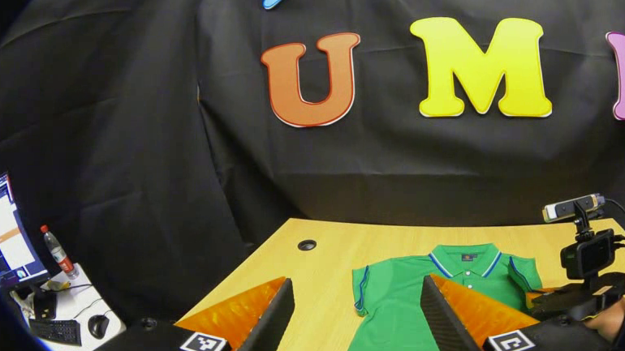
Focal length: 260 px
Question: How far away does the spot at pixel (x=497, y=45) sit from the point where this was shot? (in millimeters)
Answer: approx. 433 mm

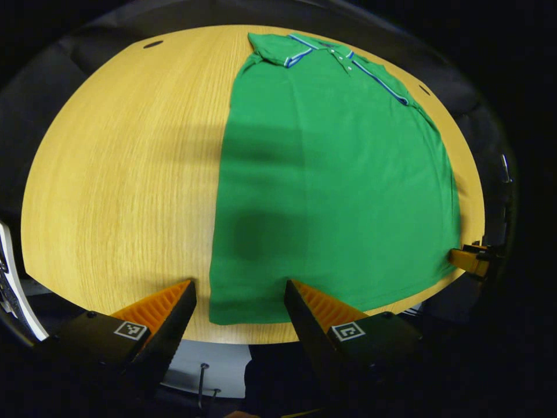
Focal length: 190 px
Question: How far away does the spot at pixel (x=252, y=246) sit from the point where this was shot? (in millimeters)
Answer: approx. 139 mm

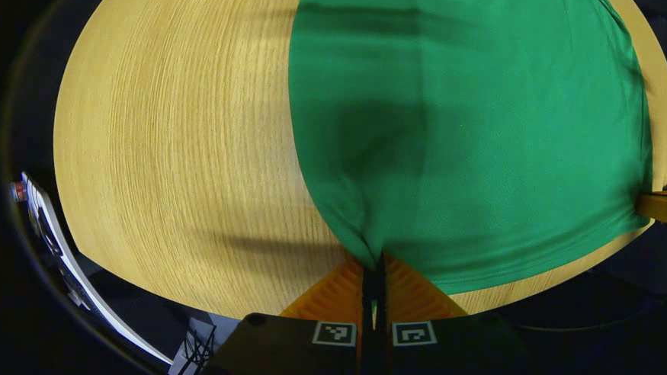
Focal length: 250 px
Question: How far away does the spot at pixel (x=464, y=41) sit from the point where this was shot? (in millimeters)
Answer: approx. 106 mm

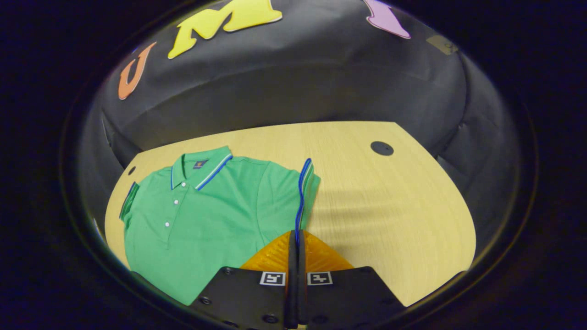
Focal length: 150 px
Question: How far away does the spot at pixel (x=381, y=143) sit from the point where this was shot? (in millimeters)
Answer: approx. 292 mm

